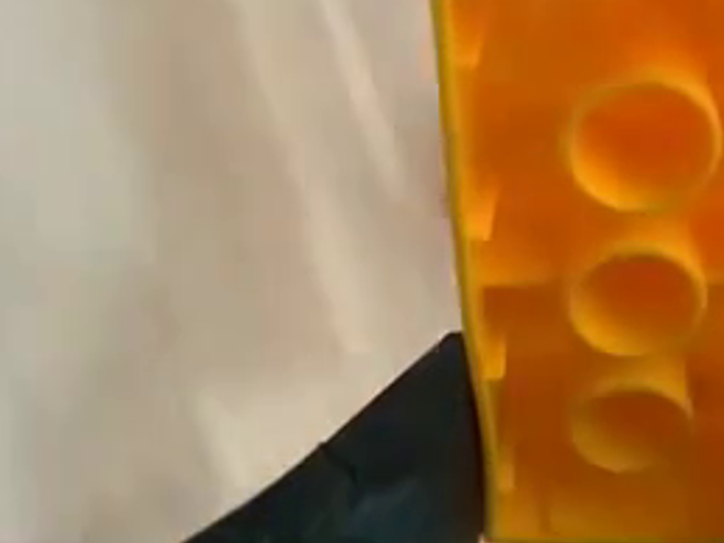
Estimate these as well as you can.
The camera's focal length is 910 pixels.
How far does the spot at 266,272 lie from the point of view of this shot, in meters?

Relative to the camera, the spot at 266,272 sits at a depth of 0.298 meters.

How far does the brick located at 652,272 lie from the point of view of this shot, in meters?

Relative to the camera, the brick located at 652,272 sits at a depth of 0.076 meters.

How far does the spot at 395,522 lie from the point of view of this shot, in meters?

Relative to the camera, the spot at 395,522 sits at a depth of 0.064 meters.

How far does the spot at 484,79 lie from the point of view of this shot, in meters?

Relative to the camera, the spot at 484,79 sits at a depth of 0.071 meters.

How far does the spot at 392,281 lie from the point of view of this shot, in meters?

Relative to the camera, the spot at 392,281 sits at a depth of 0.315 meters.

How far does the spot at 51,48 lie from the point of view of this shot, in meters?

Relative to the camera, the spot at 51,48 sits at a depth of 0.299 meters.

